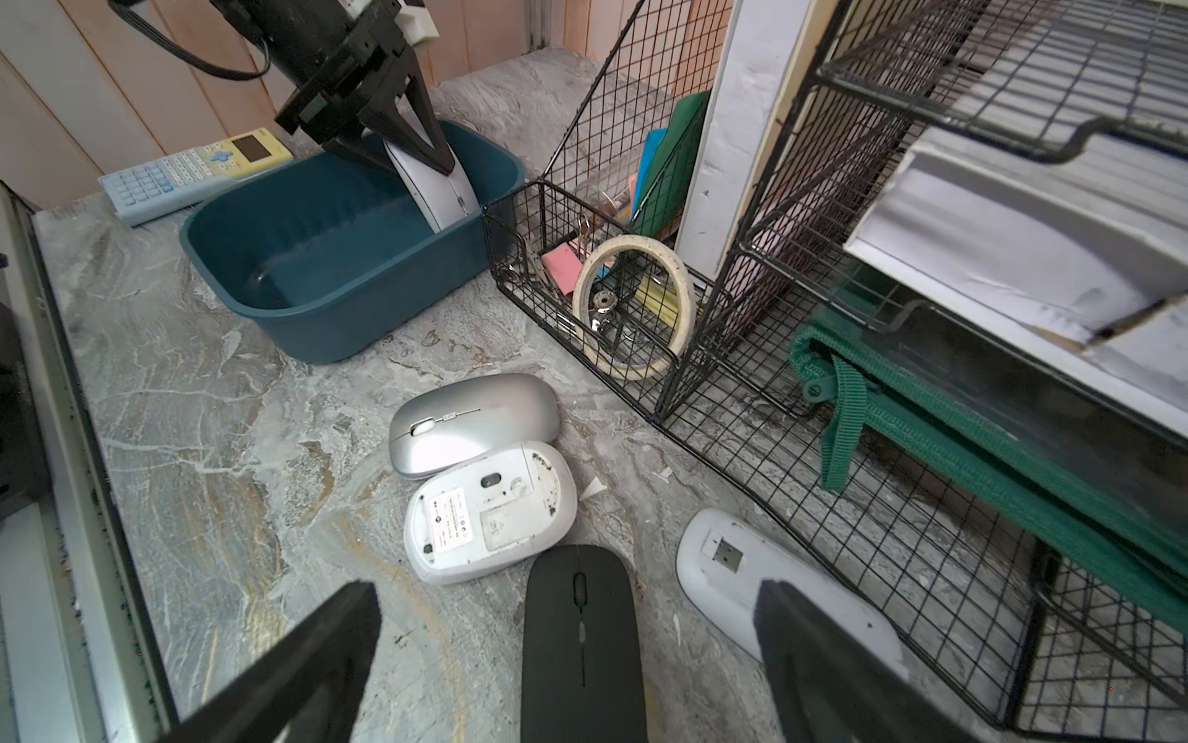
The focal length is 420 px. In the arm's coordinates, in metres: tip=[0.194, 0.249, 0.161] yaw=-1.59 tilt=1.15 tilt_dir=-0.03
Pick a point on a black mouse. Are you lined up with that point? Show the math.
Black mouse: at (583, 674)
Going straight down, the gripper lands at: (568, 669)
Gap right in the image ≈ 0.007 m
Gap up in the image ≈ -0.002 m
Image right, in the arm's axes = (cos(yaw), sin(yaw)) = (cos(-1.59), sin(-1.59)) = (-0.019, -1.000)
Image up, in the arm's axes = (-sin(yaw), cos(yaw)) = (1.000, -0.019)
Move = gap right · image right + gap up · image up = 0.007 · (-0.019, -1.000) + (-0.002) · (1.000, -0.019) = (-0.002, -0.007) m
New position = tip + move = (0.194, 0.249) + (-0.002, -0.007) = (0.192, 0.242) m
Distance to move = √((-0.002)² + (-0.007)²) = 0.007 m
Lined up (within 0.02 m)? 0.007 < 0.02, so yes
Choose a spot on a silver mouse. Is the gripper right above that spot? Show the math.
Silver mouse: at (484, 413)
Going straight down, the gripper lands at: (568, 669)
Gap right in the image ≈ -0.057 m
Gap up in the image ≈ 0.128 m
Image right, in the arm's axes = (cos(yaw), sin(yaw)) = (cos(-1.59), sin(-1.59)) = (-0.019, -1.000)
Image up, in the arm's axes = (-sin(yaw), cos(yaw)) = (1.000, -0.019)
Move = gap right · image right + gap up · image up = -0.057 · (-0.019, -1.000) + 0.128 · (1.000, -0.019) = (0.129, 0.055) m
New position = tip + move = (0.194, 0.249) + (0.129, 0.055) = (0.323, 0.304) m
Distance to move = √(0.129² + 0.055²) = 0.140 m
Lined up (within 0.02 m)? 0.140 ≥ 0.02, so no
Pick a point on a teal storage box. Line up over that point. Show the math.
Teal storage box: at (315, 249)
Going straight down, the gripper lands at: (568, 669)
Gap right in the image ≈ -0.238 m
Gap up in the image ≈ 0.297 m
Image right, in the arm's axes = (cos(yaw), sin(yaw)) = (cos(-1.59), sin(-1.59)) = (-0.019, -1.000)
Image up, in the arm's axes = (-sin(yaw), cos(yaw)) = (1.000, -0.019)
Move = gap right · image right + gap up · image up = -0.238 · (-0.019, -1.000) + 0.297 · (1.000, -0.019) = (0.302, 0.232) m
New position = tip + move = (0.194, 0.249) + (0.302, 0.232) = (0.496, 0.481) m
Distance to move = √(0.302² + 0.232²) = 0.381 m
Lined up before the move (within 0.02 m)? 0.381 ≥ 0.02, so no
